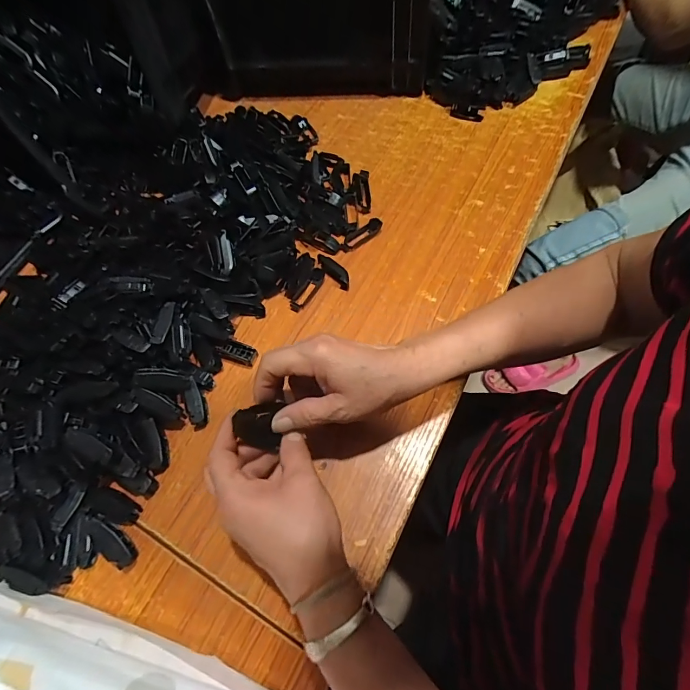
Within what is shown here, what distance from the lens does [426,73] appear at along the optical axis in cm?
56.6

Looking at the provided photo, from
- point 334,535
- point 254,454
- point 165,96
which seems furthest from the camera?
point 165,96

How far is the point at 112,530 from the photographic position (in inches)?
12.79

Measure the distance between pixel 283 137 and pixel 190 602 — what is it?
0.56 metres

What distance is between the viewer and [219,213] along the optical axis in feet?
1.55

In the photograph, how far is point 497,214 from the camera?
1.535 feet

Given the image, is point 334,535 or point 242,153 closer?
point 334,535

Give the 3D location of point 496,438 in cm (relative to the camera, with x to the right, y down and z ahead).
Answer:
(16.9, 10.4, 42.7)

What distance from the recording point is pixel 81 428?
0.34m

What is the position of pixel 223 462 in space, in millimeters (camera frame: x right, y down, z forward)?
(-90, 87, 285)

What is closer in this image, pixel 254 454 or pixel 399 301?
pixel 254 454

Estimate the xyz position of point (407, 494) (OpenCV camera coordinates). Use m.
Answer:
(0.055, 0.132, 0.337)

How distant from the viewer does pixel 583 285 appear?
32.3 centimetres

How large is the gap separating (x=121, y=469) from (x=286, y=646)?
199mm

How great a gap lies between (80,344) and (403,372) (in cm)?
30.5

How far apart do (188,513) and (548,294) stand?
0.37 meters

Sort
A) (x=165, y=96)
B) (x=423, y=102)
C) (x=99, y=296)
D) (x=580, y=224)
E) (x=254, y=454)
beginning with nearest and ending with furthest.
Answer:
(x=254, y=454)
(x=99, y=296)
(x=165, y=96)
(x=423, y=102)
(x=580, y=224)

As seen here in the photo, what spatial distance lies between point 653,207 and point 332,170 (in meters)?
0.51

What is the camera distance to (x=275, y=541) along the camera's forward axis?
0.823 feet

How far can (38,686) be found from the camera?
26.6cm

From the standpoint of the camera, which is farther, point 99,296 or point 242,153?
point 242,153

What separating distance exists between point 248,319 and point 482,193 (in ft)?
1.09

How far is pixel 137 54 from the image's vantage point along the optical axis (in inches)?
17.59
